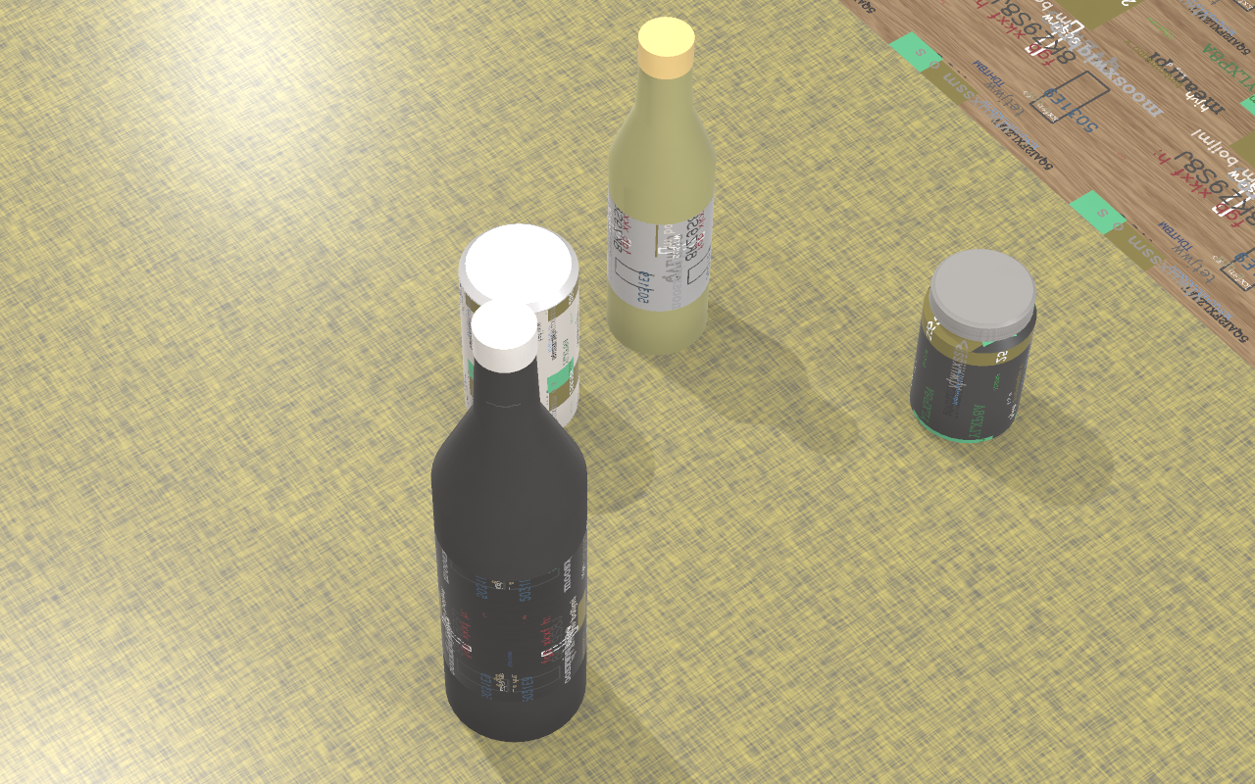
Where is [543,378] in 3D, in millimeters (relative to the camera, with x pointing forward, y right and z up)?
(1552, -47, 7)

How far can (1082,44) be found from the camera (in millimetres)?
3139

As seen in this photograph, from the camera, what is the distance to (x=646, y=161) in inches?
59.91

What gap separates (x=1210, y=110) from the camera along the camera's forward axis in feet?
10.099

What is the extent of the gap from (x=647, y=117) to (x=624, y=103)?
0.263 meters

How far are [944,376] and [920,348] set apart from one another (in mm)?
23

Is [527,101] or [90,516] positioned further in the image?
[527,101]

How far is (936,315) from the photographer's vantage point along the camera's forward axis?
60.40 inches

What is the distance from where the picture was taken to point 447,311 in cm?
165.8

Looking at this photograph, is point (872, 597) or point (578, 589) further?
point (872, 597)

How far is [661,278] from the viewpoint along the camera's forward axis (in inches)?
62.42

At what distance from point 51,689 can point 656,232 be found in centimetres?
41.3

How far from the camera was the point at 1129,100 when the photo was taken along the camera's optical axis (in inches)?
121.49

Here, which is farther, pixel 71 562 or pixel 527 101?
pixel 527 101

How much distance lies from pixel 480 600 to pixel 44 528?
1.027 feet

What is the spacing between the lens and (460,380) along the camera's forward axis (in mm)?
1626

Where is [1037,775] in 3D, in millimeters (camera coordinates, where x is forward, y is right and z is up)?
(1466, 216, -202)

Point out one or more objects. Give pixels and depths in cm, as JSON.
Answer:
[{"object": "bottle", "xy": [511, 543], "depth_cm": 133.2}]
